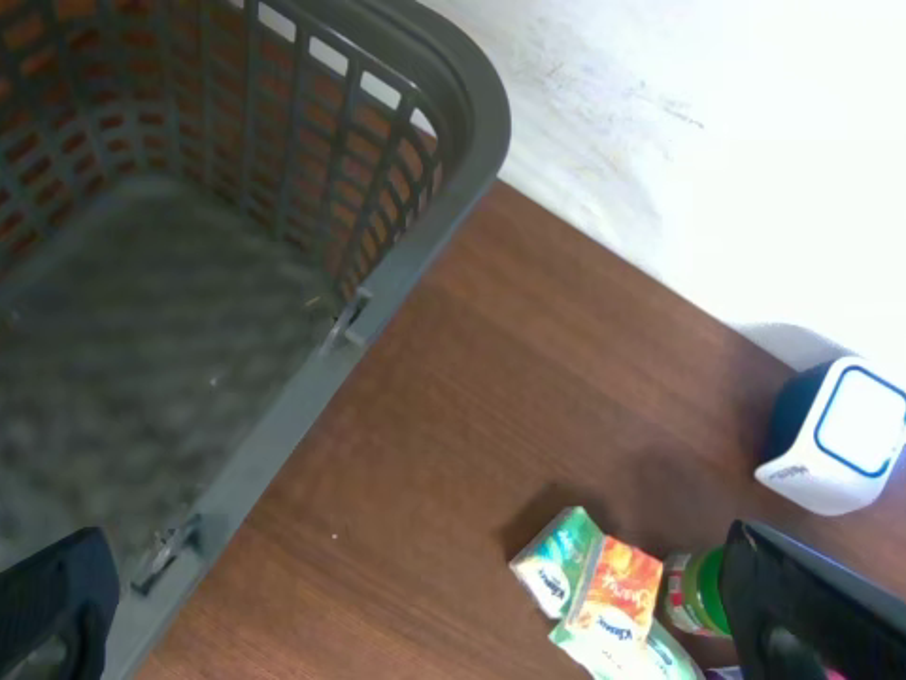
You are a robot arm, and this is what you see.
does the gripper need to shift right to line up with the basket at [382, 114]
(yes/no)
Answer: no
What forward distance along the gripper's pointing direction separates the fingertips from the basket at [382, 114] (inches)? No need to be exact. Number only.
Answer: 12
